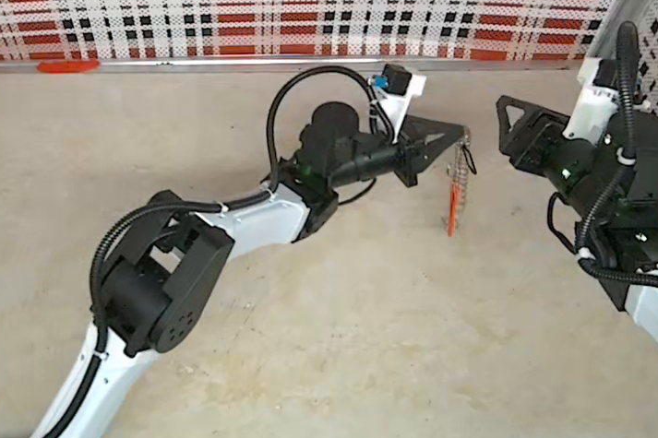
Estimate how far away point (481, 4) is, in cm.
121.6
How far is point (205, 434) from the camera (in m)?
0.833
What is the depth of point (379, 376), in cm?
87.6
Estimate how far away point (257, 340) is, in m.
0.913
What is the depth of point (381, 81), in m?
0.835
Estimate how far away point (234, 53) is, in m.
1.304
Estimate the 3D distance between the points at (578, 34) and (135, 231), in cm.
96.8
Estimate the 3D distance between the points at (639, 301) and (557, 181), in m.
0.165
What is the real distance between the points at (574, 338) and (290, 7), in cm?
69.8
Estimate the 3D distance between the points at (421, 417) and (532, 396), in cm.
14.9
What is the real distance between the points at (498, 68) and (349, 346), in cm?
64.1
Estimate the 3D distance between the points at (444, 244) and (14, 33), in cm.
83.5
